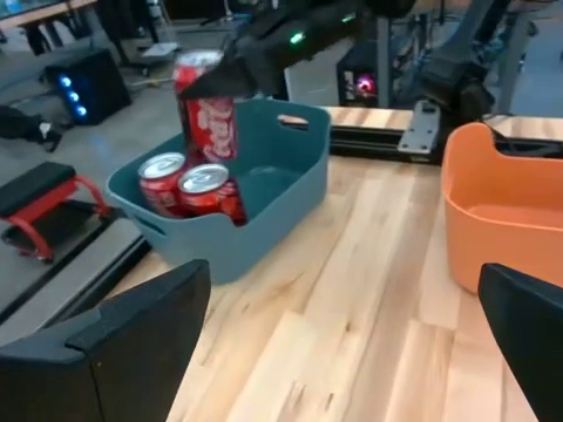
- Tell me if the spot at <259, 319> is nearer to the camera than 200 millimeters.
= no
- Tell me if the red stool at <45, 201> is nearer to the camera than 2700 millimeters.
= yes
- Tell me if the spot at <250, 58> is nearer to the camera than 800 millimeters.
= yes
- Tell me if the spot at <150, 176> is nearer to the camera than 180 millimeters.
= no
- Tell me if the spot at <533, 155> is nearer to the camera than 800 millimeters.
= yes
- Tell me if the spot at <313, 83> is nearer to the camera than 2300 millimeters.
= no
